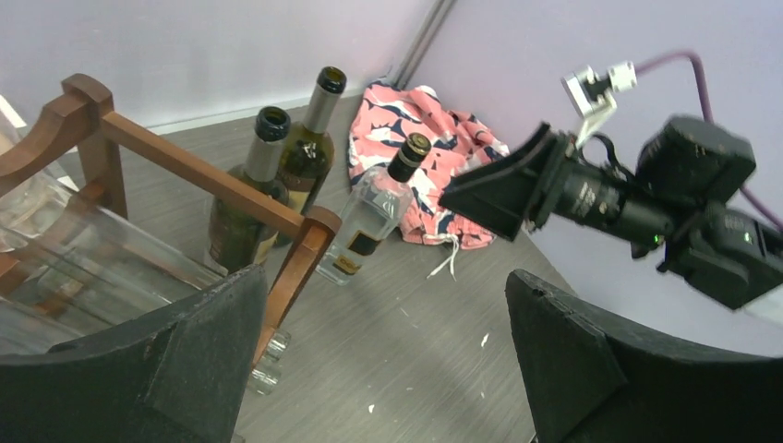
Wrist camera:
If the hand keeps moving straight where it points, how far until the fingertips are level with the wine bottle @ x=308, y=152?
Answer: Approximately 269 mm.
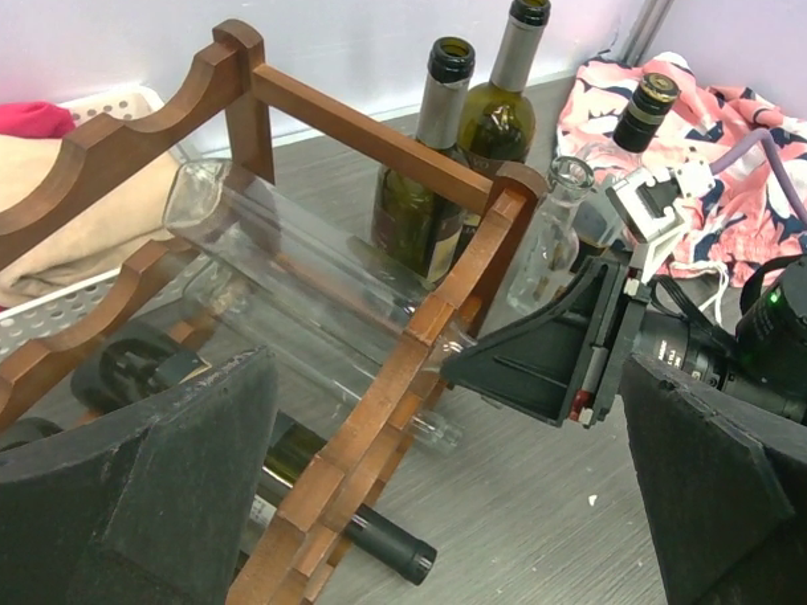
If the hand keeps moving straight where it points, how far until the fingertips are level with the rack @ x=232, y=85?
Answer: Approximately 258 mm.
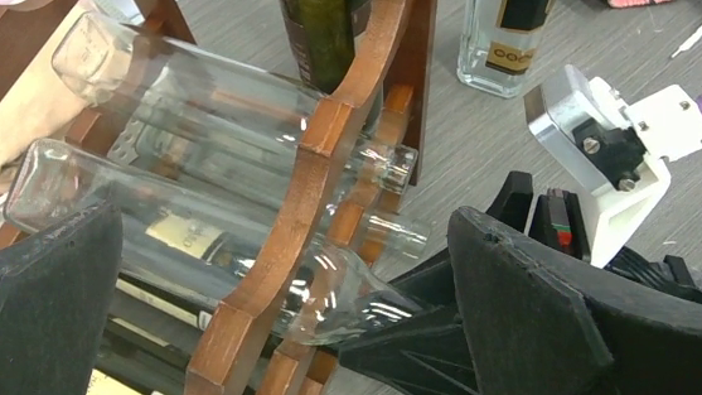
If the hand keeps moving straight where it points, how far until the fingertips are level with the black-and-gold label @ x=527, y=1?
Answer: Approximately 265 mm.
